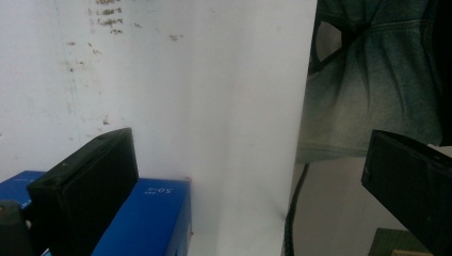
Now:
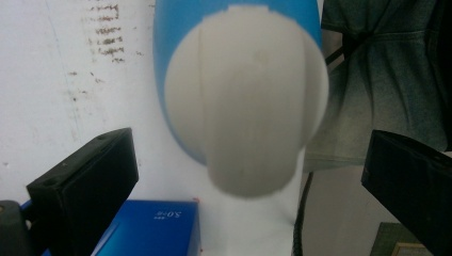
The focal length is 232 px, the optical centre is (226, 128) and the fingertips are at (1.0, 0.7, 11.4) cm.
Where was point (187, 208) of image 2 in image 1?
[178, 186]
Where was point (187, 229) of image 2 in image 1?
[175, 209]
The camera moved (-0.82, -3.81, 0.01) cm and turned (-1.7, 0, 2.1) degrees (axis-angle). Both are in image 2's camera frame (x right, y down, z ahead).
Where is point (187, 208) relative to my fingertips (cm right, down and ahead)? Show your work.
In image 1: (178, 186)
Lens distortion: small
Without the rotation = (178, 186) rotated by (1.7, 0, -2.1) degrees = (180, 180)
Disparity in y = 180 - 208 = -28 px
Pixels from centre = 180 - 128 = 52 px
Depth = (focal length * move down - pixels from centre * move ahead) / disparity = (232 * (-3.81) - 52 * 0.01) / (-28) = (-883.92 - 0.52) / (-28) = -884.44 / (-28) = 31.6 cm
Right of the camera = (x - centre x) * depth / focal length = (187 - 226) * 31.6 / 232 = -5.3 cm
Down from the camera = (y - centre y) * depth / focal length = (208 - 128) * 31.6 / 232 = 10.9 cm
From the fingertips = (right, down, depth) - fingertips = (-5.3, 10.9, 31.6) - (1.0, 0.7, 11.4) = (-6.3, 10.2, 20.2) cm
Is that point where the fingertips would close? no
